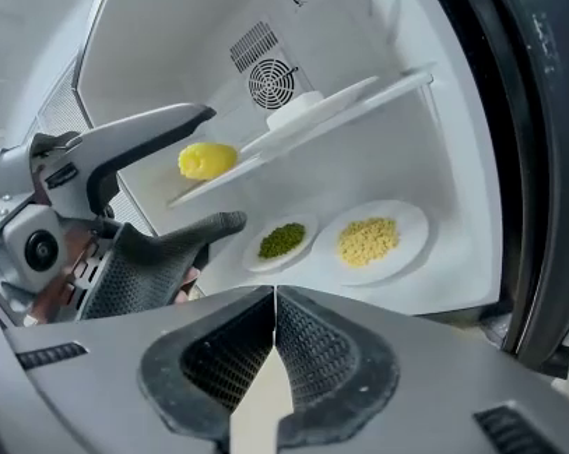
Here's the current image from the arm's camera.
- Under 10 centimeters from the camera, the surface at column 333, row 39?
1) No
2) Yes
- 1
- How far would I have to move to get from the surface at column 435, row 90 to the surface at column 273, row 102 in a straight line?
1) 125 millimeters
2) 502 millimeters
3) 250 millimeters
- 3
